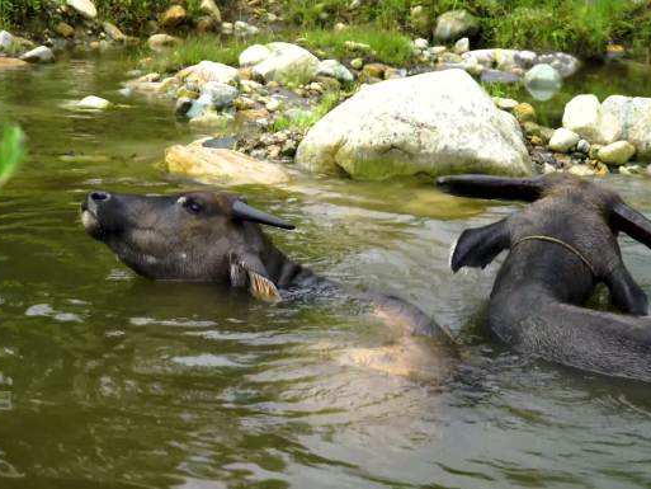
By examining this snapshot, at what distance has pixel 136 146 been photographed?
11034 mm

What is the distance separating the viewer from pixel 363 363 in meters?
4.85

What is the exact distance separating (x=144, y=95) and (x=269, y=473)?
12.0m

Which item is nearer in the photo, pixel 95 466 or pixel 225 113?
pixel 95 466

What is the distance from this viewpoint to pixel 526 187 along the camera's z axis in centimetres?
620

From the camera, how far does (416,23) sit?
75.5 feet

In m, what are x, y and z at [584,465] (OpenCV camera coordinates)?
(1.02, 0.87, 3.85)

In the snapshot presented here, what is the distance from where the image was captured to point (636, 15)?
23.5m

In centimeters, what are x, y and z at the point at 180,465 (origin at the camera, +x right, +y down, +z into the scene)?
(-54, 83, 364)

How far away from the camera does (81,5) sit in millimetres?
21510

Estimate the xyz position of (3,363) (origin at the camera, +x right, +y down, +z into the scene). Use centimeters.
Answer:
(-151, 56, 455)

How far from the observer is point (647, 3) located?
24064 millimetres

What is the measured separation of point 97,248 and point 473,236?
104 inches

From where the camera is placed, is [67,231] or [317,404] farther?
[67,231]

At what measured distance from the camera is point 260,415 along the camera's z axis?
164 inches

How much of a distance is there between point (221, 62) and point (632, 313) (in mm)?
12221

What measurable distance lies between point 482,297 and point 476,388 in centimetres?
164

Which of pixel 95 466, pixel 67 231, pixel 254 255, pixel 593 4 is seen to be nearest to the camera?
pixel 95 466

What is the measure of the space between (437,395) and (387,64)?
1463 centimetres

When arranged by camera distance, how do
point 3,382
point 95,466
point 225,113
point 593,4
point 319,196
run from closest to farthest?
1. point 95,466
2. point 3,382
3. point 319,196
4. point 225,113
5. point 593,4

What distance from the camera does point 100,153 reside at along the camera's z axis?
1052 centimetres

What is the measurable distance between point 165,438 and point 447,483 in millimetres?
1121
